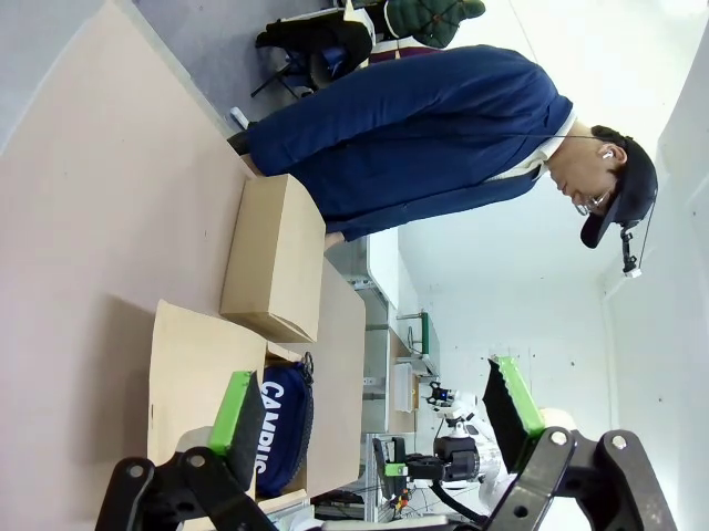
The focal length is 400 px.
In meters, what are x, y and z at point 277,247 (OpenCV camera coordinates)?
(-0.114, -0.036, 0.589)

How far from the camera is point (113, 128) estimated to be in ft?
1.27

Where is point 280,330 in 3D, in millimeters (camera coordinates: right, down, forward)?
(-120, 96, 645)

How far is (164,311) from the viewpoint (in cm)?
37.5

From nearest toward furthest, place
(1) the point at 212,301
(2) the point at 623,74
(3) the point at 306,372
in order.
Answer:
(1) the point at 212,301 → (3) the point at 306,372 → (2) the point at 623,74

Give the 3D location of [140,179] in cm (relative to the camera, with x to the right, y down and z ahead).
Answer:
(-25.9, -11.1, 43.2)

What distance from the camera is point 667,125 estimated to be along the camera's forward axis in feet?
7.01

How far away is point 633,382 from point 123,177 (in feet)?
10.97

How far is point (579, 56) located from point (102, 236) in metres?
2.89

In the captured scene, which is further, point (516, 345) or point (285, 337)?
point (516, 345)

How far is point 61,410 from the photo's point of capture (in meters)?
0.30

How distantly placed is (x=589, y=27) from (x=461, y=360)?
2852 mm

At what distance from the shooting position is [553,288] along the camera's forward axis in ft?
11.22

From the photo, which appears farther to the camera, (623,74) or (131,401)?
(623,74)

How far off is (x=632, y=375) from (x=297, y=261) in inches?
120.33

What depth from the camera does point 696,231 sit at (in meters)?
1.84

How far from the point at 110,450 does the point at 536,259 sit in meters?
3.58

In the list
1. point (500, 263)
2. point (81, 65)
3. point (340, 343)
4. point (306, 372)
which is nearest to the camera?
point (81, 65)

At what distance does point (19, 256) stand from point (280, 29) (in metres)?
2.24

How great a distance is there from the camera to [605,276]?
328.4 cm

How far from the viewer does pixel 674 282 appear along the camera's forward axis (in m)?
2.10

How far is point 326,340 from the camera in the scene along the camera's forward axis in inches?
39.59
